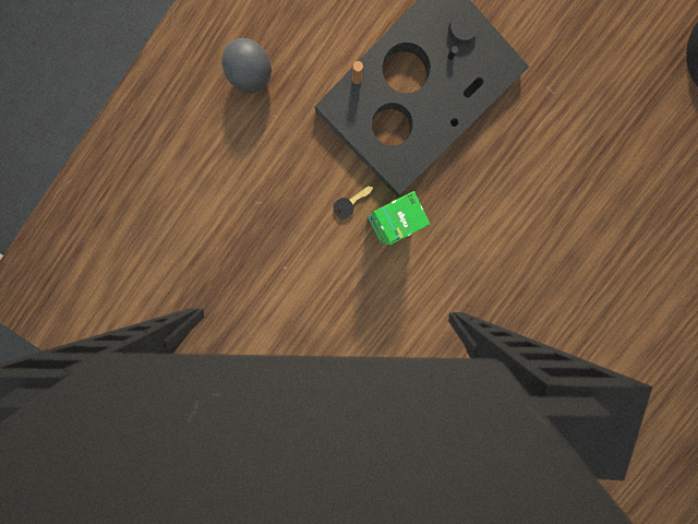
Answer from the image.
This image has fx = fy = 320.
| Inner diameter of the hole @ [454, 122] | 7 mm |
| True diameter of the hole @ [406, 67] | 42 mm |
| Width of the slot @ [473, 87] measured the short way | 8 mm |
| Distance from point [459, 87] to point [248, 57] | 179 mm |
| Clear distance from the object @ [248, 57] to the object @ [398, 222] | 142 mm |
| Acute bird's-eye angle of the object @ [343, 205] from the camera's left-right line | 36° |
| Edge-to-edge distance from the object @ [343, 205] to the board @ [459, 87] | 11 mm |
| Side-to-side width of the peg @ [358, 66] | 8 mm |
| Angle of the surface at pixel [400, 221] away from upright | 90° |
